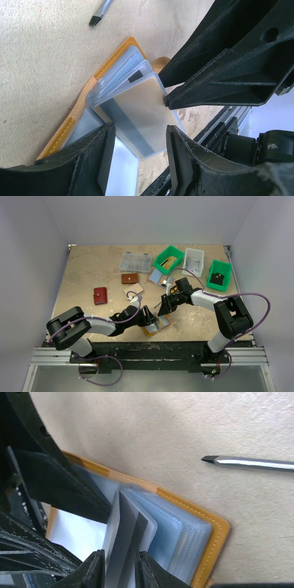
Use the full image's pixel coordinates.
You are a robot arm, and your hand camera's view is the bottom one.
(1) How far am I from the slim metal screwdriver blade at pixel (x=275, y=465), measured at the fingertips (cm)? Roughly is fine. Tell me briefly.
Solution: The slim metal screwdriver blade at pixel (x=275, y=465) sits 9 cm from the gripper's fingertips.
